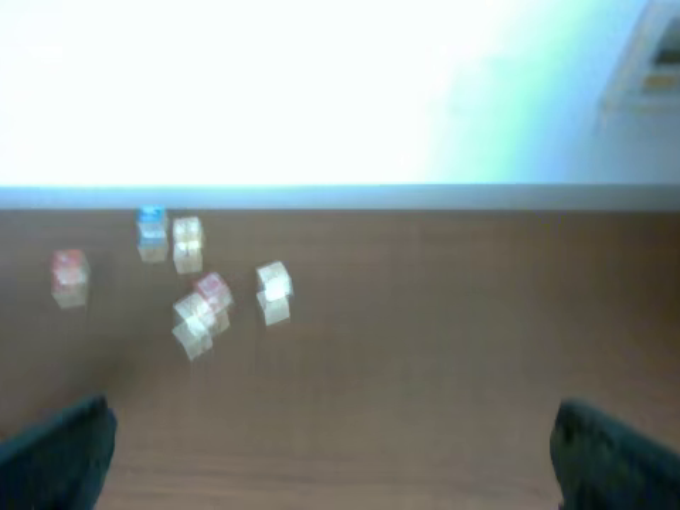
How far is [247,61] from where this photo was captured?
0.563 m

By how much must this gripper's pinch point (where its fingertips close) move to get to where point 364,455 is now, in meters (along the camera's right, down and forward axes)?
(0.026, 0.158, 0.345)

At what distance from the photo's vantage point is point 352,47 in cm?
55.7

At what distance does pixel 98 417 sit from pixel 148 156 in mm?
627

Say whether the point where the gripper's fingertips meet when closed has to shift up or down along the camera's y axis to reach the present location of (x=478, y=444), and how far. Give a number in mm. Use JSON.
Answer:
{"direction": "down", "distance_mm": 150}

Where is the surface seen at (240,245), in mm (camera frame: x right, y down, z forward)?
(-138, -13, 631)

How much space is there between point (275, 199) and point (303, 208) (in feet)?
0.163

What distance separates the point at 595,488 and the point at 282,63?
1.875ft

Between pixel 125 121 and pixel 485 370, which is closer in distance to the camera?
pixel 485 370

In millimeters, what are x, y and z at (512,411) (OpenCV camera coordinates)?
(176, 161, 474)

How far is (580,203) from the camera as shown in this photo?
70.7cm

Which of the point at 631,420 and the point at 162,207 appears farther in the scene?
the point at 162,207

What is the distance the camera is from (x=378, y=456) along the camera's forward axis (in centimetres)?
44.0

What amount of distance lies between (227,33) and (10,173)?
39.7cm

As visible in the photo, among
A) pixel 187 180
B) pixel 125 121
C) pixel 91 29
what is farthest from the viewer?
pixel 187 180

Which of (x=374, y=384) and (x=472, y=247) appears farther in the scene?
(x=472, y=247)

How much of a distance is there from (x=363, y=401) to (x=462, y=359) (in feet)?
0.406

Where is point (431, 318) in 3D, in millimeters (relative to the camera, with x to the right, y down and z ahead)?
(109, 75, 553)

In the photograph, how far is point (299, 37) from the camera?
1.790ft

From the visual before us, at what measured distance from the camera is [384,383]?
0.493 meters

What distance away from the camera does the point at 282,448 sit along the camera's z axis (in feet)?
1.452

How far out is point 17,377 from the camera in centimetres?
48.7

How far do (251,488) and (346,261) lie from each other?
0.298m

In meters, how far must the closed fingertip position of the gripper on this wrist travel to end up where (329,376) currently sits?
0.414

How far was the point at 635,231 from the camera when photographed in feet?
2.183

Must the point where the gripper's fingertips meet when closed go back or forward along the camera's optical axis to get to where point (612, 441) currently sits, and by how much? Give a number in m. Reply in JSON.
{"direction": "back", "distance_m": 0.018}

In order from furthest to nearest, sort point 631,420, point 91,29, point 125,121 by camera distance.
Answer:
point 125,121 > point 91,29 > point 631,420
